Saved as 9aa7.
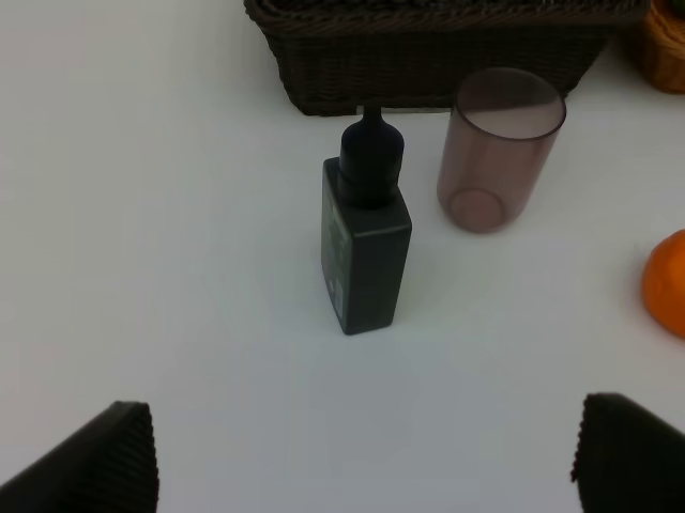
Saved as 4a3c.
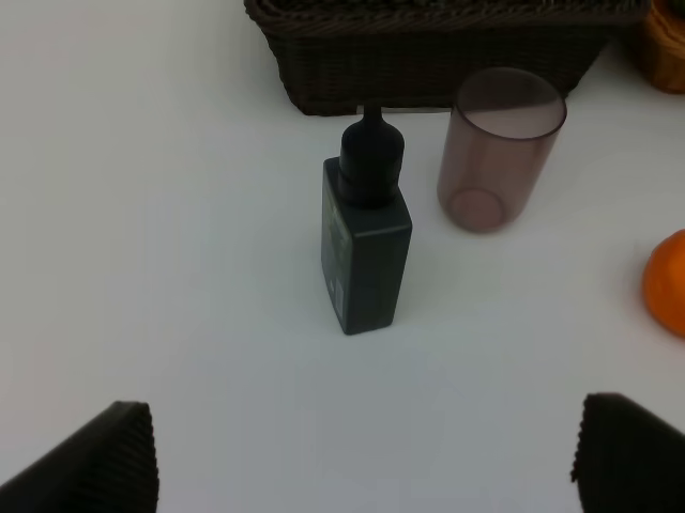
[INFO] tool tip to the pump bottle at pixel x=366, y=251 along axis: 8.4 in.
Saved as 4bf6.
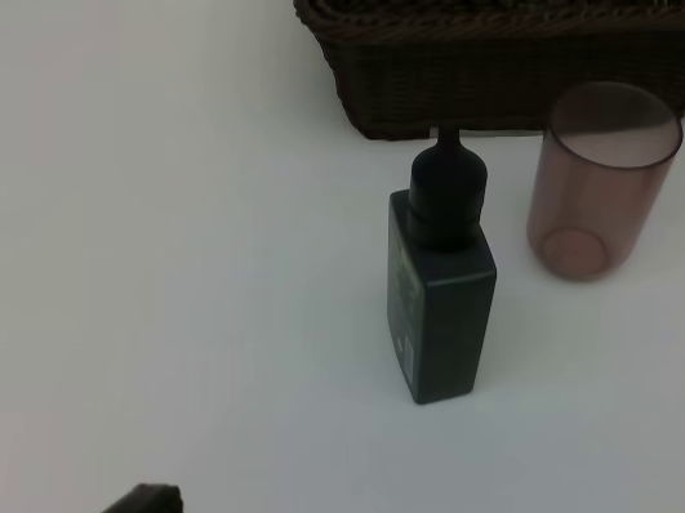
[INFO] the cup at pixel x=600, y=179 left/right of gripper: Right.
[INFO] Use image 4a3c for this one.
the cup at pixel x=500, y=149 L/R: Right.
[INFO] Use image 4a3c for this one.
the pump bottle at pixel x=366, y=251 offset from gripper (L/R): Right 0.3 in.
